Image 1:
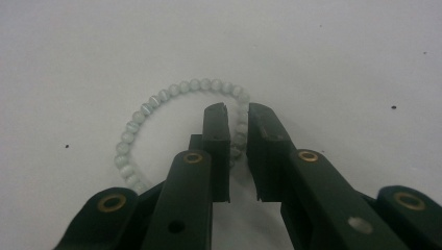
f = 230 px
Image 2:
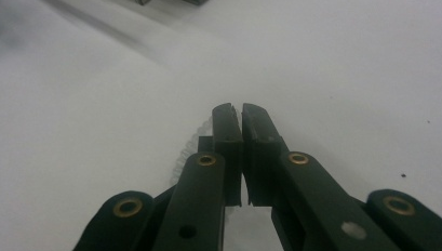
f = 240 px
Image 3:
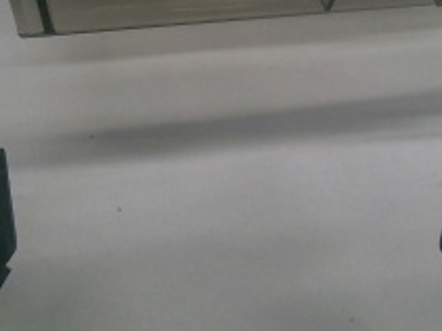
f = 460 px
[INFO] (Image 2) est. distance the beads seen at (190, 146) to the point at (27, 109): 13.5 centimetres.
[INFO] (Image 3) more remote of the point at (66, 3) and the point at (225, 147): The point at (225, 147).
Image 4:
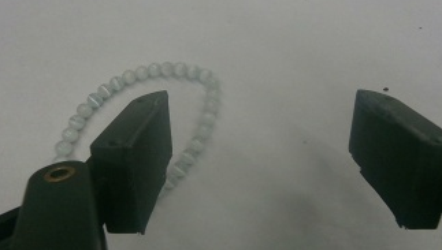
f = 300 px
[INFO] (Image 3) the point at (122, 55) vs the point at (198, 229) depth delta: 2.8 centimetres.
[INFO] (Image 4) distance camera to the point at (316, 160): 11.6 centimetres.
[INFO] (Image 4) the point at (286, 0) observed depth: 15.3 centimetres.
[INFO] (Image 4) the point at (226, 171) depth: 11.6 centimetres.
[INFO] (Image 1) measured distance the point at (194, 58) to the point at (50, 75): 8.2 centimetres.
